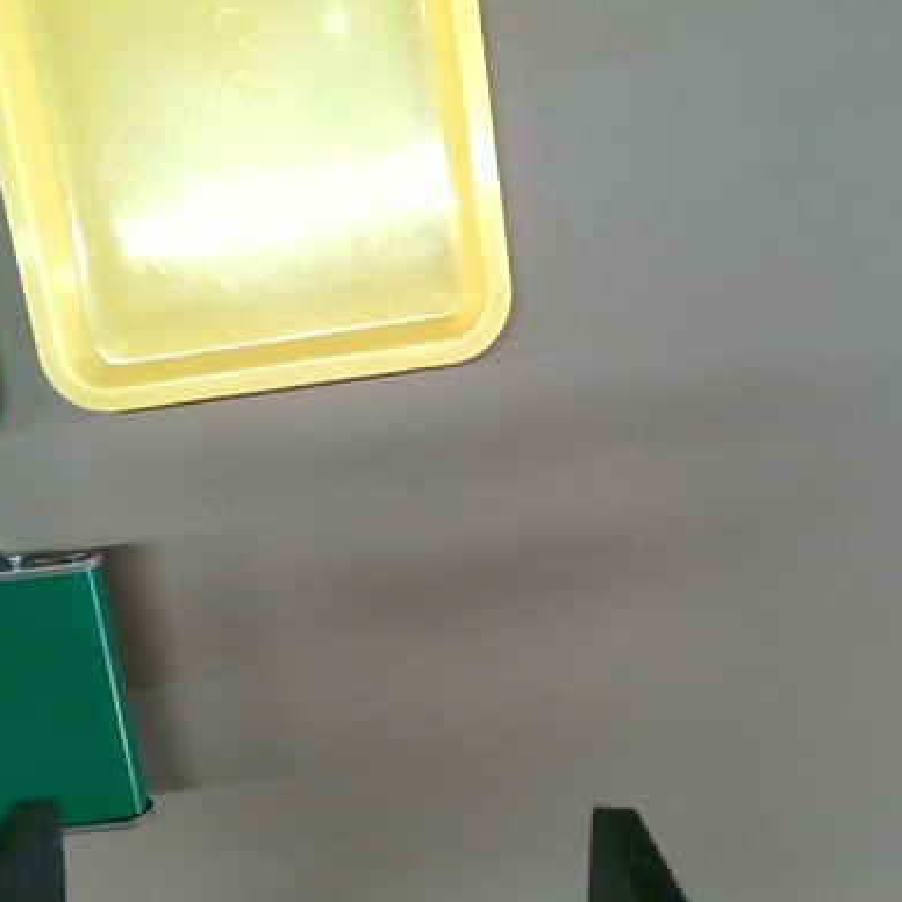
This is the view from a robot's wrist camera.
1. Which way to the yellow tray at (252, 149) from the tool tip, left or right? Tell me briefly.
The yellow tray? left.
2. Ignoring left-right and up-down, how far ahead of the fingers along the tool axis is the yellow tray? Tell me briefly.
36.4 cm from the fingertips.
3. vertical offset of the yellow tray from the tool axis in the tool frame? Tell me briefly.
21.5 cm up.
